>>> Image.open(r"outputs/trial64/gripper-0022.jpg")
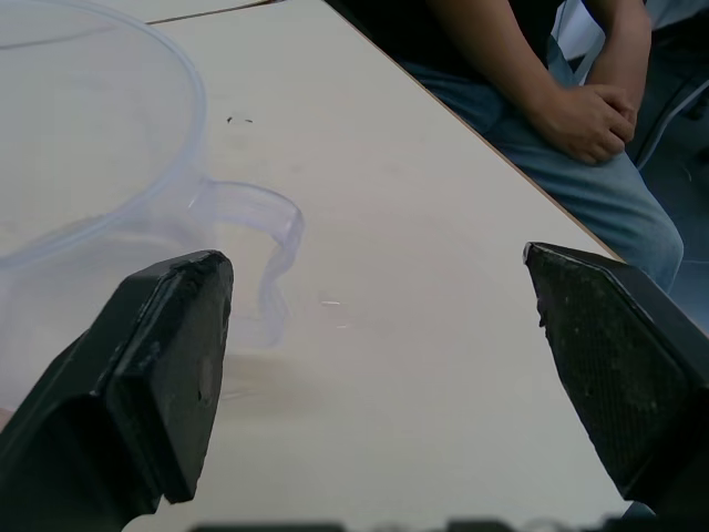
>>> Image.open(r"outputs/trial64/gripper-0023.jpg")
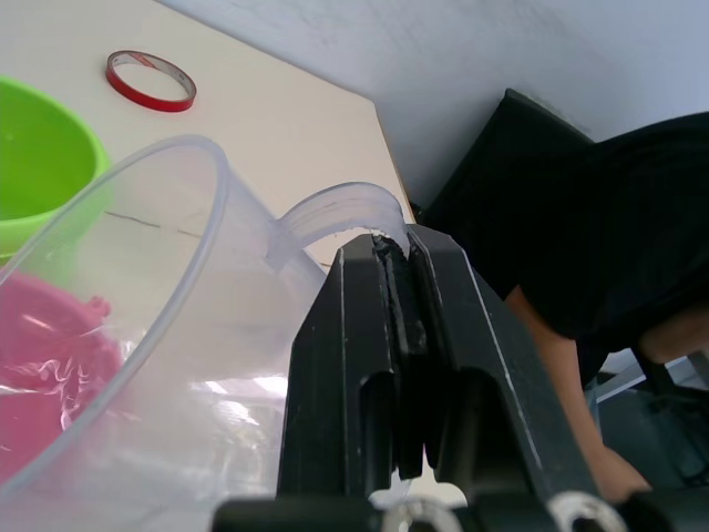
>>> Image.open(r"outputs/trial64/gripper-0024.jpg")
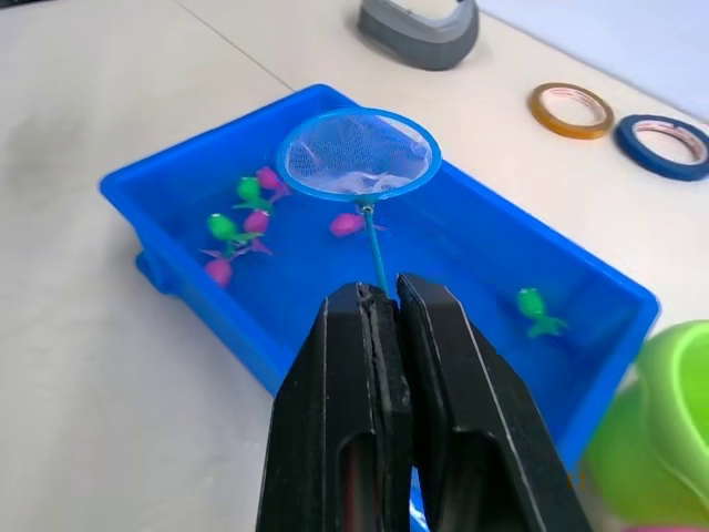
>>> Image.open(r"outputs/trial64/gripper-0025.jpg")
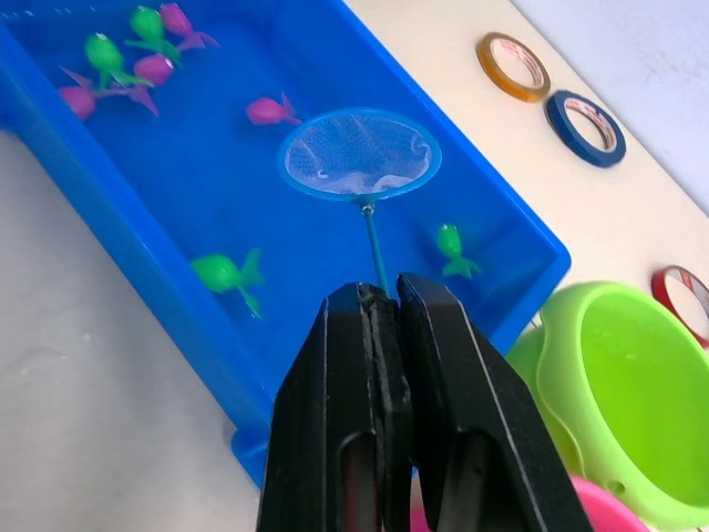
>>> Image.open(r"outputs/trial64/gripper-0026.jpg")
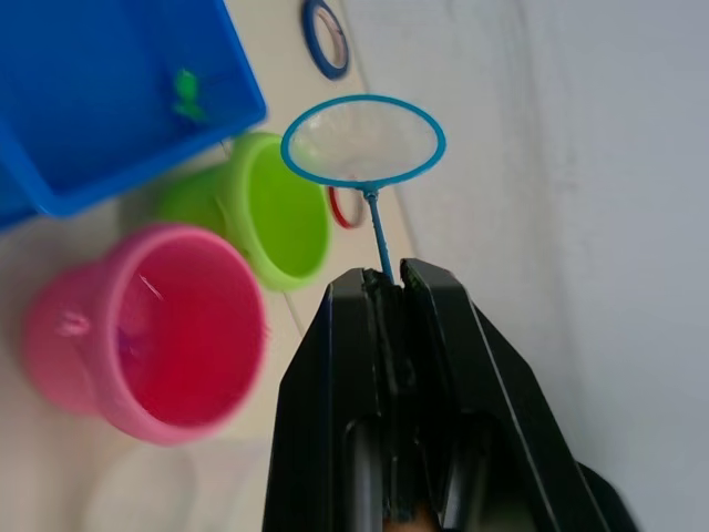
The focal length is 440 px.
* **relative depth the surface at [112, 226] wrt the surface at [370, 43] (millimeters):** -403
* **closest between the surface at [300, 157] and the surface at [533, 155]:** surface at [300, 157]
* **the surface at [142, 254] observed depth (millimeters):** 193
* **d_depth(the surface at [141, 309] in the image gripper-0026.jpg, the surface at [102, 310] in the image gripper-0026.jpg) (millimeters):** 80
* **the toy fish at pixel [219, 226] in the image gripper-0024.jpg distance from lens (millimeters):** 306
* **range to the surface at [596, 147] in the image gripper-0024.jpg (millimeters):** 487
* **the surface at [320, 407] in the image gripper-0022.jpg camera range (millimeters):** 159
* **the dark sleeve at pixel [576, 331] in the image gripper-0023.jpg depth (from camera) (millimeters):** 628
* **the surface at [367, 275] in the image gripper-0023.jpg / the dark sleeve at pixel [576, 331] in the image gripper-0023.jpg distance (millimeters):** 652
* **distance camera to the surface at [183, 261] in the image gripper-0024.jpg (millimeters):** 239
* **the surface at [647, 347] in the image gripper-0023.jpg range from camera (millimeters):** 725
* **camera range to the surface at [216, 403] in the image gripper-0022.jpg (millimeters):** 82
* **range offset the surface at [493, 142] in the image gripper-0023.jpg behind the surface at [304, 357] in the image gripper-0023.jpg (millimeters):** 735
